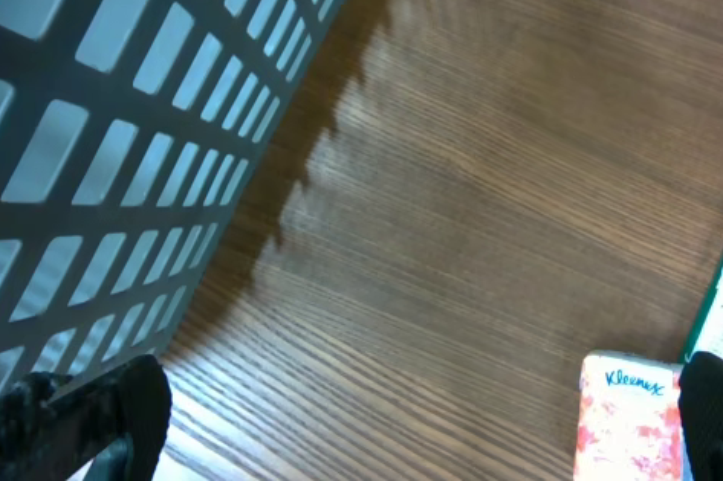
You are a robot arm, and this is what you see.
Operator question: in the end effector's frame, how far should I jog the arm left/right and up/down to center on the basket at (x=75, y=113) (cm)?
left: 9.6, up: 3.6
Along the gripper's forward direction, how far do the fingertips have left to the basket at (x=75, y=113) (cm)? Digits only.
6.2
